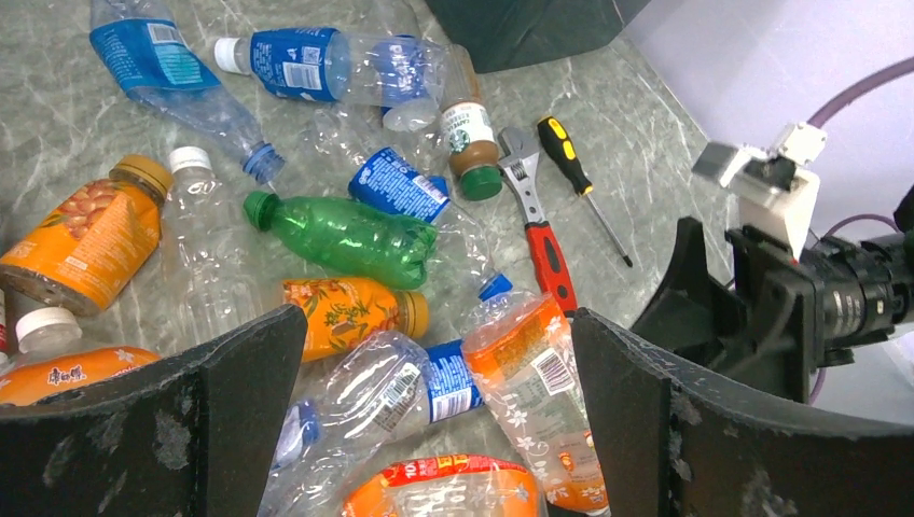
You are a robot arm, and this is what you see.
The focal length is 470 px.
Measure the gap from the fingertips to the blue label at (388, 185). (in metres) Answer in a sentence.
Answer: Right now, the blue label at (388, 185) is 0.269 m from the gripper tips.
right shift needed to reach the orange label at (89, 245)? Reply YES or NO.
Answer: NO.
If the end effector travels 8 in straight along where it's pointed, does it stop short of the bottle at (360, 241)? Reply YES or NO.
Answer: NO.
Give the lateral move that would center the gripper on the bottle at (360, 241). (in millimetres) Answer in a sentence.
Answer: The lateral offset of the bottle at (360, 241) from the gripper fingertips is 70 mm left.
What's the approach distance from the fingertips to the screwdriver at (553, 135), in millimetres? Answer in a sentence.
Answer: Looking down the gripper's axis, the fingertips are behind the screwdriver at (553, 135) by 373 mm.
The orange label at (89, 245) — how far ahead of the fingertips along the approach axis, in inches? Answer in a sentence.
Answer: Depth-wise, along the approach, the orange label at (89, 245) lies in front of the fingers by 4.5 in.
